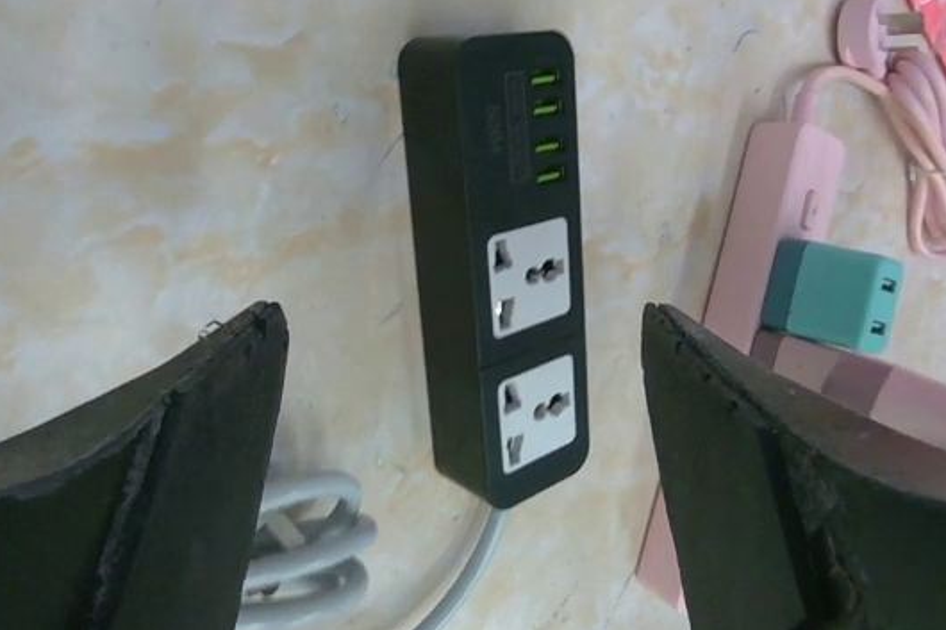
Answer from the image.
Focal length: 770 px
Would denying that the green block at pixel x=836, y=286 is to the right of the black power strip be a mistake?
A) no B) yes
B)
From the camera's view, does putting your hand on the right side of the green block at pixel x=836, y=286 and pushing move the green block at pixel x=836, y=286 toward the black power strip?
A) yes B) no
A)
